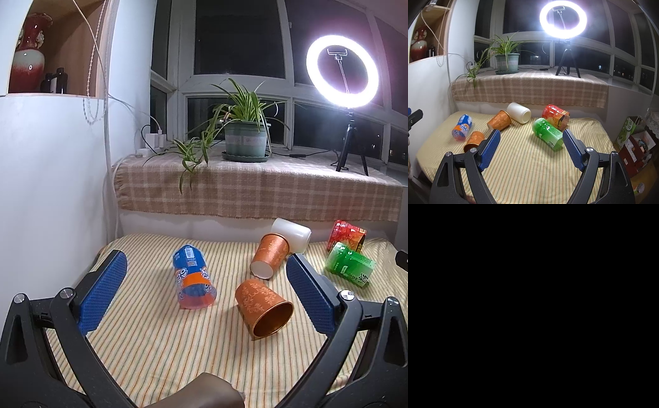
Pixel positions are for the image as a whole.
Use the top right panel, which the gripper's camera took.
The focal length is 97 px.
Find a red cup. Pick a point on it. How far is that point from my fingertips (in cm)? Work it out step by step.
Where the fingertips would meet: at (532, 131), depth: about 12.9 cm
Red cup: at (555, 116), depth: about 35.5 cm
Ahead = object depth - fingertip depth = 35.5 - 12.9 = 22.6 cm
Right of the fingertips: about 8.9 cm
Down from the fingertips: about 0.8 cm
Distance = sqrt(ahead^2 + right^2 + down^2) = sqrt(22.6^2 + 8.9^2 + 0.8^2) = 24.3 cm
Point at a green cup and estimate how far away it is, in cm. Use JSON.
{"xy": [547, 133], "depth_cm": 29.0}
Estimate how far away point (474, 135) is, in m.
0.261
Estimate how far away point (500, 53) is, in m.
0.470
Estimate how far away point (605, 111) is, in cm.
43.5
